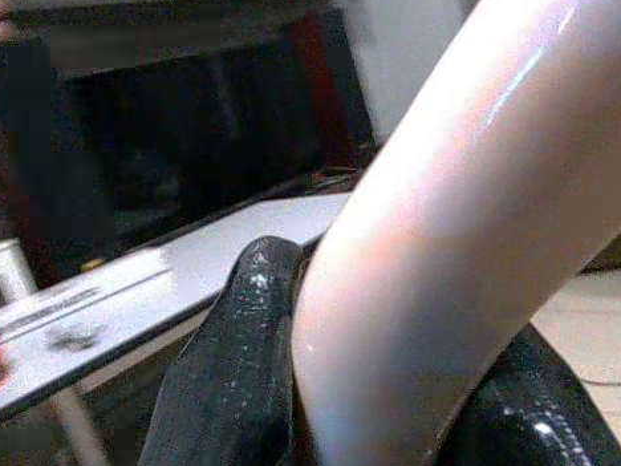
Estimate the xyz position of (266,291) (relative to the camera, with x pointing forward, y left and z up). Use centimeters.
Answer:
(6.9, 0.6, -0.7)

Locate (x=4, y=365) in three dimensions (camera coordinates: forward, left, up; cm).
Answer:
(95.0, 53.9, -23.4)

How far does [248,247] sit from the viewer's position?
0.082 m

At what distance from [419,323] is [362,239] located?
0.036ft

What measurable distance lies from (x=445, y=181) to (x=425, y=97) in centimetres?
1.1

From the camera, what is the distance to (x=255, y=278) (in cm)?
7.2

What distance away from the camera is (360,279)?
6.0cm

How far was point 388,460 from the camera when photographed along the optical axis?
6.3 centimetres

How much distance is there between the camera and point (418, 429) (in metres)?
0.062

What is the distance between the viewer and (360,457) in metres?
0.063

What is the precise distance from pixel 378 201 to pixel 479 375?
2.2 centimetres

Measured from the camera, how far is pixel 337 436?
63mm

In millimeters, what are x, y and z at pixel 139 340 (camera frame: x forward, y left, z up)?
(898, 283, -178)

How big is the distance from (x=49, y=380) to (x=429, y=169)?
91.3 centimetres

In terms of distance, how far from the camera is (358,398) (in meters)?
0.061

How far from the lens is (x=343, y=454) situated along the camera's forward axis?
63 millimetres
